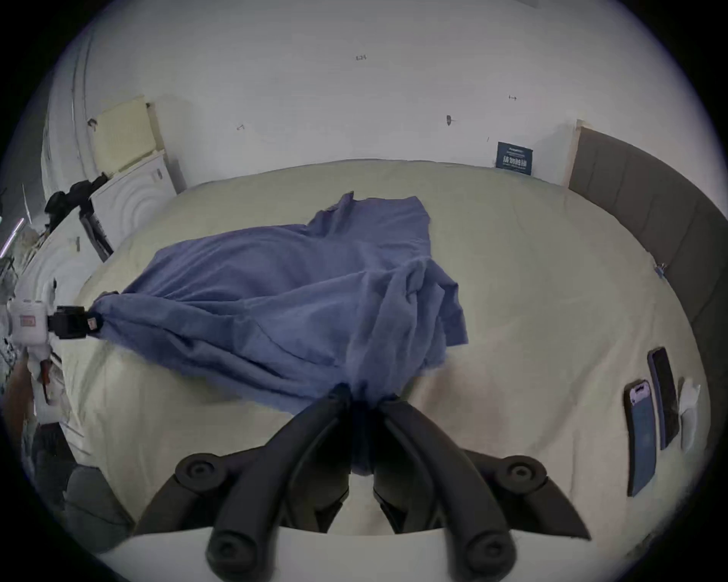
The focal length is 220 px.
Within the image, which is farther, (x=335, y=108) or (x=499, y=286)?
(x=335, y=108)

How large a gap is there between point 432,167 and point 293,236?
23.02 inches

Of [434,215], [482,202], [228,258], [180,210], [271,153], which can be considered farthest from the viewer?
[271,153]

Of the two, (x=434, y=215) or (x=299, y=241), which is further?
(x=434, y=215)

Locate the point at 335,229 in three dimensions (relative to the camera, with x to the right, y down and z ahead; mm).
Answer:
(-44, -95, 324)

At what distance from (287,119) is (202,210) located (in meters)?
0.56

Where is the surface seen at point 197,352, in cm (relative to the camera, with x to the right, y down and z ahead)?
(-19.4, 7.1, 19.8)

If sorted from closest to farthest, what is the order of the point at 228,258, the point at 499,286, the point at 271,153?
the point at 499,286
the point at 228,258
the point at 271,153

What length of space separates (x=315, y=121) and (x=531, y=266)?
96.5 cm

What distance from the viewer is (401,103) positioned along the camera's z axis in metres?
0.64

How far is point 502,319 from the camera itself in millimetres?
199

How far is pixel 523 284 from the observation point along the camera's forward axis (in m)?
0.23

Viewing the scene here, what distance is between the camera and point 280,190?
0.56m

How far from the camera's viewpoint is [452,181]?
52.3cm

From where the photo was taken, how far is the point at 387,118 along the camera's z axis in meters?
0.69

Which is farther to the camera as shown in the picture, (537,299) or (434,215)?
(434,215)

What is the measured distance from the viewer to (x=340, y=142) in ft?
2.62

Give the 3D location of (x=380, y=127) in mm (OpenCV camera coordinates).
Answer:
(68, -671, 728)

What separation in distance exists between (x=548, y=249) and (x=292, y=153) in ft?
3.43

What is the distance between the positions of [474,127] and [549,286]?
80.3 cm

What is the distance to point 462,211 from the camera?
0.37 metres

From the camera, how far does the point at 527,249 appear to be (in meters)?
0.28

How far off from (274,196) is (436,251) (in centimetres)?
47.0
